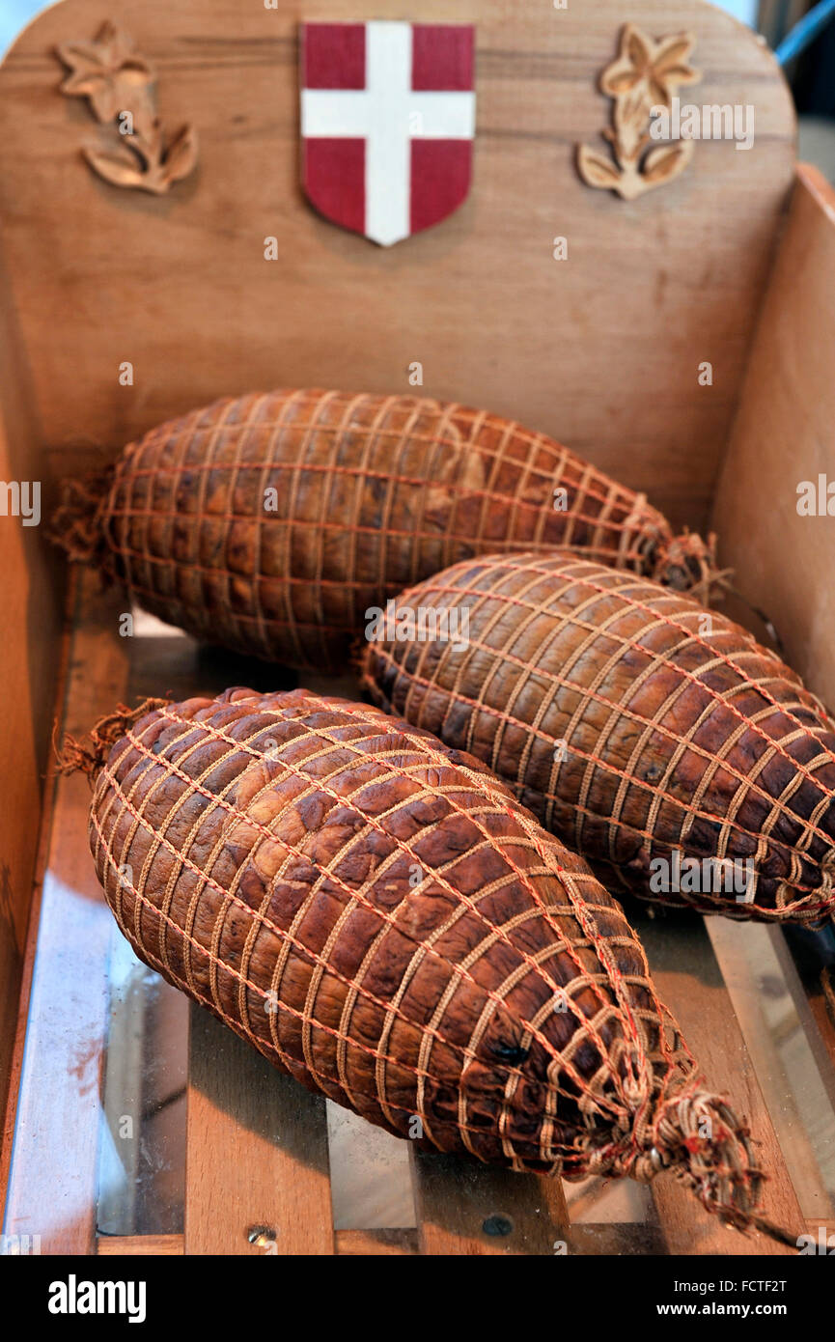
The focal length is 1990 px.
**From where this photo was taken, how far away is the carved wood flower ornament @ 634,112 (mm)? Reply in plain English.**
About 886mm.

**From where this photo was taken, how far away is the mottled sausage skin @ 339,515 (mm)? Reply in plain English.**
About 847mm.

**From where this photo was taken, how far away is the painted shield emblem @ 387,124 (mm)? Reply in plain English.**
About 885mm.

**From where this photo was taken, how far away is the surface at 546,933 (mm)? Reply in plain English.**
About 660mm.

